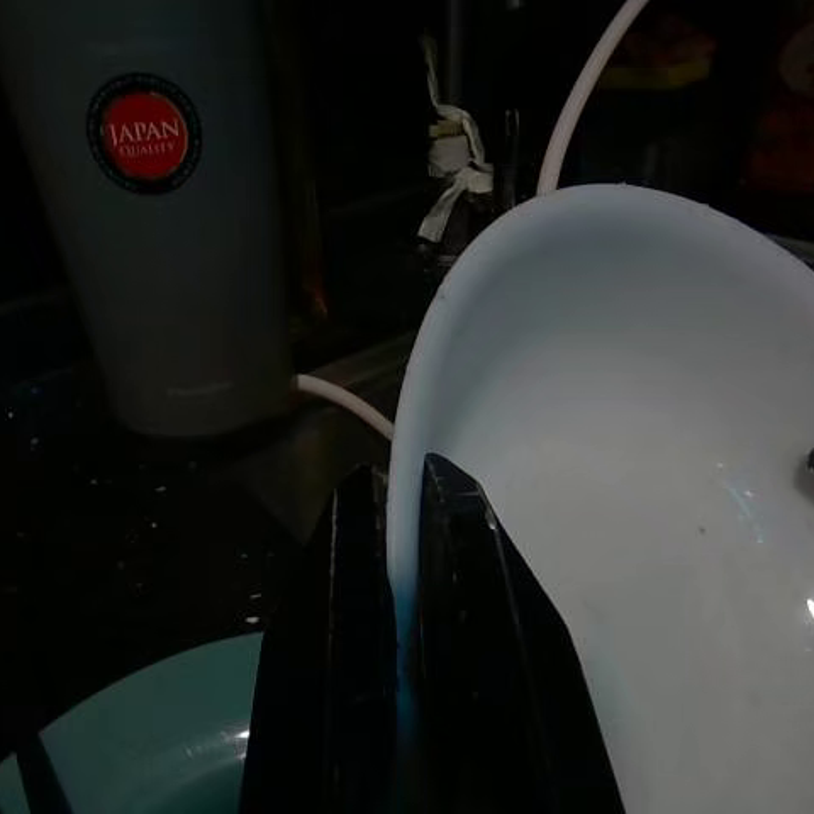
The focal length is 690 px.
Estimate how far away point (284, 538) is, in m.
0.308
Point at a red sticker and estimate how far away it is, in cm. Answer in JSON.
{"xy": [146, 136], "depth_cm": 29.2}
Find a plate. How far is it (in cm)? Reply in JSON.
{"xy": [667, 458], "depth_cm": 15.0}
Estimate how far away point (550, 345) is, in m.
0.137
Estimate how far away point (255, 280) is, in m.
0.354
